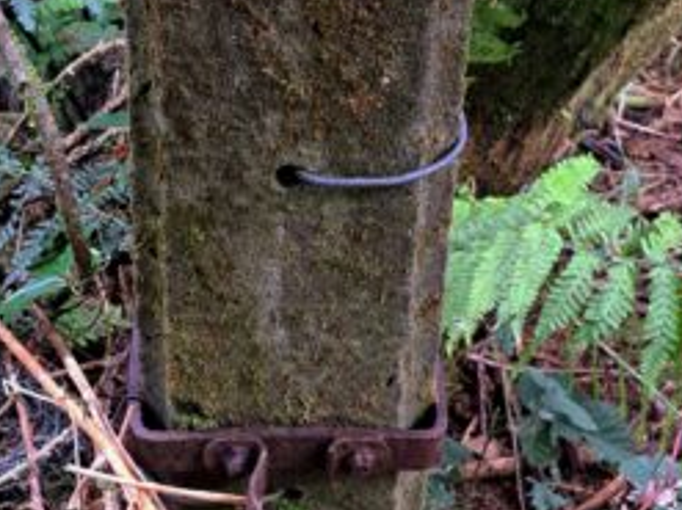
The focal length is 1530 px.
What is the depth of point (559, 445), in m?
1.67
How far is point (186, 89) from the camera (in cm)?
82.1
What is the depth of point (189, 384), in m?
0.94
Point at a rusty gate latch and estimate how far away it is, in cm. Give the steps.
Location: (277, 464)
Edges: (131, 456), (432, 467)
Apparent span = sqrt((432 - 131)**2 + (467 - 456)**2) = 301 px
Real span ~ 18.8 cm
Depth = focal length * real span / apparent span = 1530 * 18.8 / 301 = 95.6 cm
